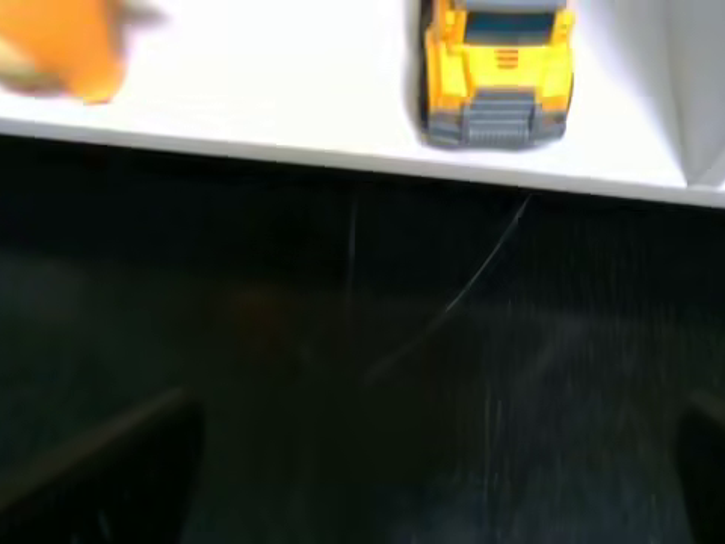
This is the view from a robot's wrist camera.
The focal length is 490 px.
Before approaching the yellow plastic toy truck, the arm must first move 2 centimeters right and 6 centimeters up.
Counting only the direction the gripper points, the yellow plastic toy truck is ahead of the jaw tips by 12 centimeters.
